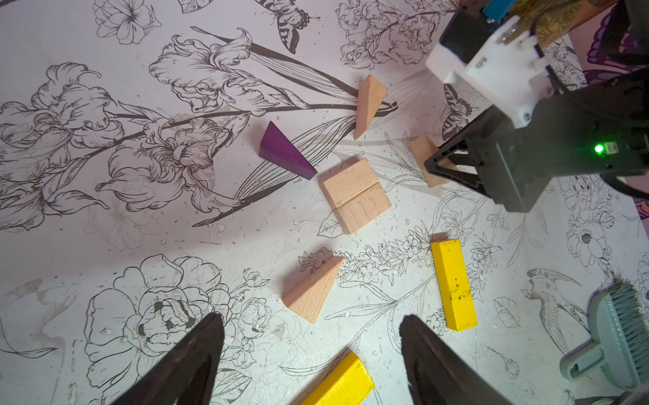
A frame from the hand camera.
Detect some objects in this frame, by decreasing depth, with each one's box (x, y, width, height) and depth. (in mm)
wooden triangular block: [354, 75, 33, 64]; 254 mm
yellow rectangular block: [431, 240, 46, 91]; 254 mm
purple triangular block: [259, 122, 58, 58]; 212 mm
yellow rectangular block: [301, 352, 74, 53]; 206 mm
wooden triangular block: [283, 256, 61, 67]; 194 mm

